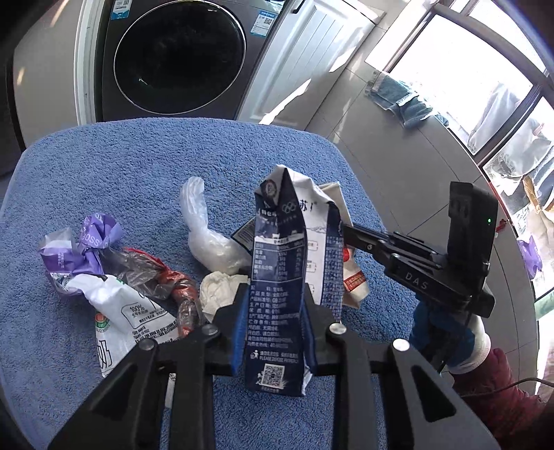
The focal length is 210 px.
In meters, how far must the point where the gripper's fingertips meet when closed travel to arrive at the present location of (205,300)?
0.052

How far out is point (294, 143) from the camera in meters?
0.346

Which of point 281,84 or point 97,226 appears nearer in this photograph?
point 97,226

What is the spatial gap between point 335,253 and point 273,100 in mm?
961

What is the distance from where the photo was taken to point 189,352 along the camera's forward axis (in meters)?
0.062

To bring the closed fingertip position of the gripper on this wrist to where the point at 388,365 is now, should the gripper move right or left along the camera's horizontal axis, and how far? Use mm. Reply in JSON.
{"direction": "right", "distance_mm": 43}

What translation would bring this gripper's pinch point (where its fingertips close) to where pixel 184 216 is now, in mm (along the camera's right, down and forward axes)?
(-74, -49, 34)

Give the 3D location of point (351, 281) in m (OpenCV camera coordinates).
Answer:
(0.076, 0.047, 0.196)

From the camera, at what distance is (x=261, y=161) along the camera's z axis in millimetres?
283

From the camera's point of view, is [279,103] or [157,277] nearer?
[157,277]

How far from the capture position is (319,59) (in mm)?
688

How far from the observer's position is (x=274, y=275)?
10.8cm

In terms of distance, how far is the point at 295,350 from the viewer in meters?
0.095

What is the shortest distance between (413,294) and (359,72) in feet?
3.089

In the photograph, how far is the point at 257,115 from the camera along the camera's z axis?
0.907 metres

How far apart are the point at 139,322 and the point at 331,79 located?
3.670 feet

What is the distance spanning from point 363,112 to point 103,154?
3.019 ft

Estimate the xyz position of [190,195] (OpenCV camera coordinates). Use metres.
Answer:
(-0.070, -0.032, 0.166)

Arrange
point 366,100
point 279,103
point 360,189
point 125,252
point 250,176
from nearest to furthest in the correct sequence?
1. point 125,252
2. point 250,176
3. point 360,189
4. point 366,100
5. point 279,103

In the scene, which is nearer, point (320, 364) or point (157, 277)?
point (320, 364)

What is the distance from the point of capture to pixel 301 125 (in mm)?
1051

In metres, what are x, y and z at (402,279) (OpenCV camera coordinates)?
(0.102, 0.036, 0.145)

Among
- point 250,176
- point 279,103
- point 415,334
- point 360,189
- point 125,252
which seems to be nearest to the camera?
point 125,252

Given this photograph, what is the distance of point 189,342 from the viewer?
0.223ft

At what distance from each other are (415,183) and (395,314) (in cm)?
57.5

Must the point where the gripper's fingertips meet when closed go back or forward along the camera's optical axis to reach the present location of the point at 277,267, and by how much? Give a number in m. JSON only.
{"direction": "back", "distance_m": 0.022}

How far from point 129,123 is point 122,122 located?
0.013m
